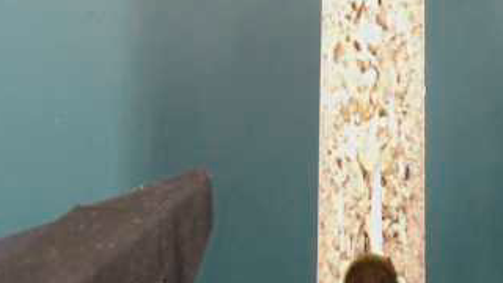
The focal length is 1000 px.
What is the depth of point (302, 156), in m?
0.197
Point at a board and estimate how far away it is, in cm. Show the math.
Pixel: (373, 21)
Edge pixels: (319, 139), (425, 139)
Size in pixels = 425 - 319 = 106 px
Real size ≈ 1.6 cm
Depth = focal length · real size / size in pixels = 1000 · 1.6 / 106 = 15.1 cm
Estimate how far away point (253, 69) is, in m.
0.200
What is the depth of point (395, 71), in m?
0.150
